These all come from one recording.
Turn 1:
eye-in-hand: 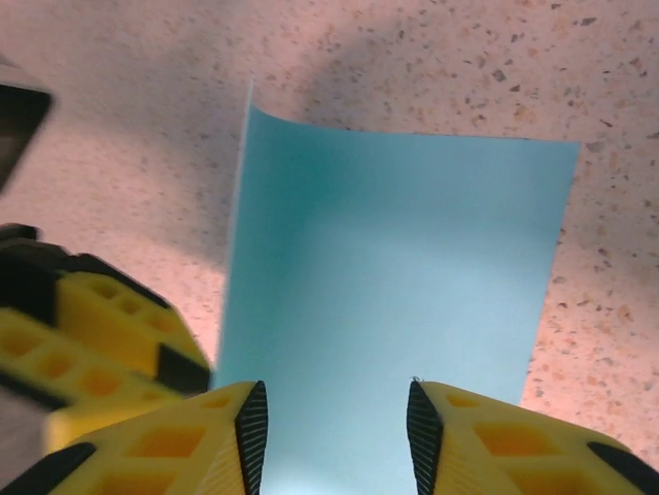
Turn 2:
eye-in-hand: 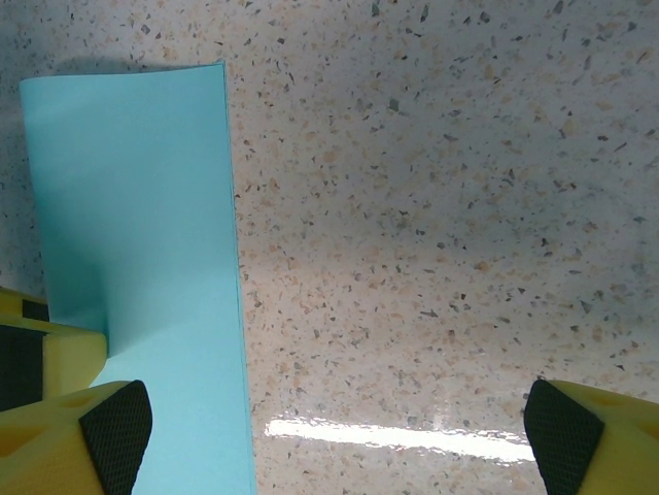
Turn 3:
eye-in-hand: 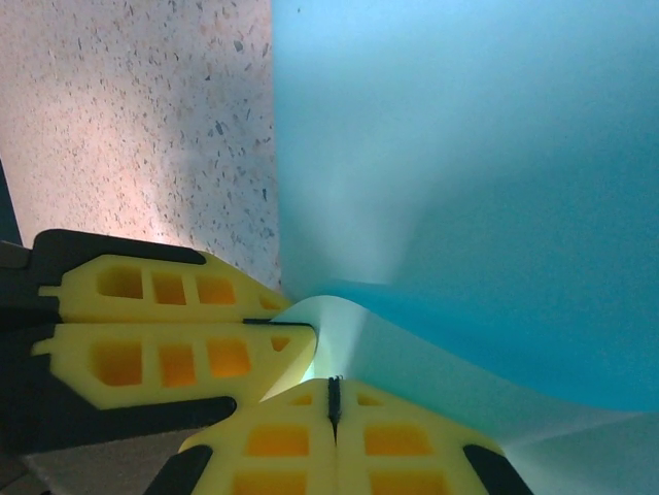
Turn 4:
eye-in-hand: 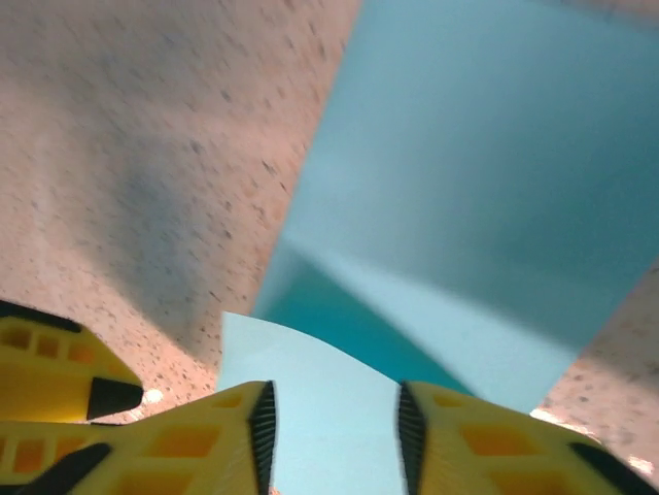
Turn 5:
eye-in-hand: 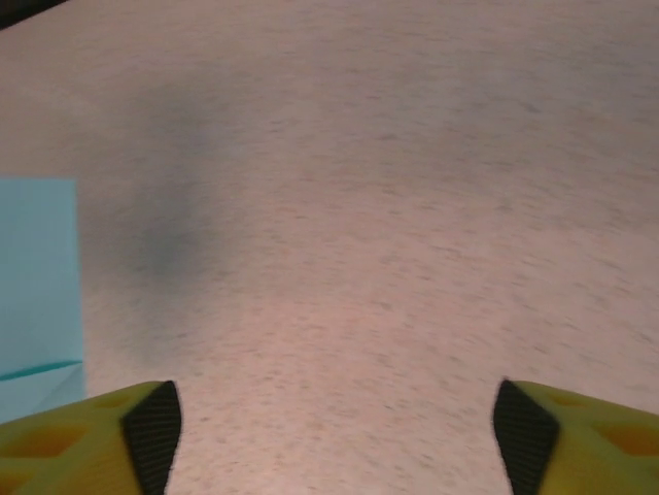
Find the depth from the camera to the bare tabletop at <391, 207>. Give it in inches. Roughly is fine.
Roughly 12 inches from the viewpoint.
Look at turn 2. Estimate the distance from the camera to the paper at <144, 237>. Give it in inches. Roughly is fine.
Estimated at 7 inches.
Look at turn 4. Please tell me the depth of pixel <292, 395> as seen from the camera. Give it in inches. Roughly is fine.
I'd say 6 inches.
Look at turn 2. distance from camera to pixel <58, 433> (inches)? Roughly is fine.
I'd say 3 inches.
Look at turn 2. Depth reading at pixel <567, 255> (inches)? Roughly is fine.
5 inches.
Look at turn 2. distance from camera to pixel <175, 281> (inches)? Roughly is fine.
Around 7 inches.
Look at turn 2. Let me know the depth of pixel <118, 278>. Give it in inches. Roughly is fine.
7 inches from the camera.
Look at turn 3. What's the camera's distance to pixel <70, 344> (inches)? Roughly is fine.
Estimated at 3 inches.
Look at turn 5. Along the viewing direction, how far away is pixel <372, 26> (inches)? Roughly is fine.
Maybe 13 inches.
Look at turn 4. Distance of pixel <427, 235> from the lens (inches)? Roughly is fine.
5 inches.
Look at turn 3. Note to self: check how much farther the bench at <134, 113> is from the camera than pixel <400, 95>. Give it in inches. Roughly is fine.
Just about 4 inches.
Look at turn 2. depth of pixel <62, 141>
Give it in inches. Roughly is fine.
I'd say 7 inches.
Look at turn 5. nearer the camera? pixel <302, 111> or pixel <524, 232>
The closer one is pixel <524, 232>.
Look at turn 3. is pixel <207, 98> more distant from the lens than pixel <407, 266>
yes
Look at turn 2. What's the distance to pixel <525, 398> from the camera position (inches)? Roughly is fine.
5 inches.
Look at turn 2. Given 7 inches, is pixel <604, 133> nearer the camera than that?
yes
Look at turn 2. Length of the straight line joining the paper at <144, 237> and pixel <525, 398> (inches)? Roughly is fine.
Around 6 inches, point to point.
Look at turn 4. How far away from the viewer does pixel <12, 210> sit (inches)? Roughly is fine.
Its depth is about 11 inches.
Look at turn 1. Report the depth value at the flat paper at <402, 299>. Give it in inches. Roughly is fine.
About 6 inches from the camera.
